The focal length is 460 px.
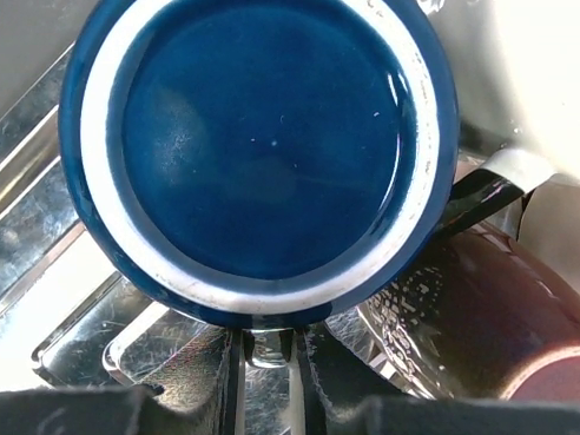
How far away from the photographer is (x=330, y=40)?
9.2cm

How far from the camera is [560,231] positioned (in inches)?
6.72

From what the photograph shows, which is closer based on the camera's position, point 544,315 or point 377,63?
point 377,63

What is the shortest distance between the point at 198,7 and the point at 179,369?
0.067 m

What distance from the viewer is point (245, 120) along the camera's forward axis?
95mm

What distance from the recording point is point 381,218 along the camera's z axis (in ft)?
0.324

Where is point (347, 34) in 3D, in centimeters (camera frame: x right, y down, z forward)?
(1.1, -3.6, 9.1)

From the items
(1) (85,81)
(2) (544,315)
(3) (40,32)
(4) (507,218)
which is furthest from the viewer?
(4) (507,218)

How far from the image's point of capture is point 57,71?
0.162 m

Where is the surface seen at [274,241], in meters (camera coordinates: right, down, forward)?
(-0.003, 0.005, 0.100)

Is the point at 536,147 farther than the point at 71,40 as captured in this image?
No

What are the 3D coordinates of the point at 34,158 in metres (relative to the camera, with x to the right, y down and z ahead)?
(-0.094, -0.022, 0.168)

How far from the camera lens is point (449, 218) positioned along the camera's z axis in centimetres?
12.2

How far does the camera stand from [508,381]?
112 mm

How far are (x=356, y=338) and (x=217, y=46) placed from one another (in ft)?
0.483

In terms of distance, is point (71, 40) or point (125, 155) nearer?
point (125, 155)

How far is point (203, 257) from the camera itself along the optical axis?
99 millimetres

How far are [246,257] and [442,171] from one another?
0.045 meters

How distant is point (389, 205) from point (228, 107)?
39mm

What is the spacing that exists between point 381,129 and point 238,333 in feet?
0.176

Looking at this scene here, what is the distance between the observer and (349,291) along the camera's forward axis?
3.89 inches

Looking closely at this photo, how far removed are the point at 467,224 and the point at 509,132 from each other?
0.028 metres

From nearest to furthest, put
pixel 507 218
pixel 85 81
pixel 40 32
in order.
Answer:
1. pixel 85 81
2. pixel 40 32
3. pixel 507 218
